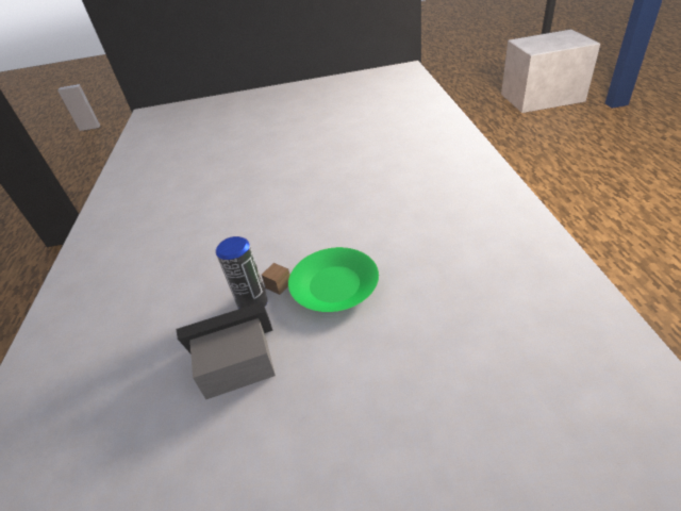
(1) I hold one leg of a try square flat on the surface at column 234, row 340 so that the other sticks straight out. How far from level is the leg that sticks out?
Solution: ~90°
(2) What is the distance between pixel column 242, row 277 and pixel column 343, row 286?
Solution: ~7.0 inches
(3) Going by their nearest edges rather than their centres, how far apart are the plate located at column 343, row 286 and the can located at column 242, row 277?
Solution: ~1.6 inches
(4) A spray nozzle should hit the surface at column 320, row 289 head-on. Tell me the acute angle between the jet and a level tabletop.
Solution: ~90°
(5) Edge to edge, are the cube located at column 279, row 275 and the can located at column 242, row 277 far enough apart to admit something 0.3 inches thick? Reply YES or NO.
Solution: YES
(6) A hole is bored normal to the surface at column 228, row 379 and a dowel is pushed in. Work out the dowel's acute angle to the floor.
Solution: ~0°
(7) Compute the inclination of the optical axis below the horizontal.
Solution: ~41°
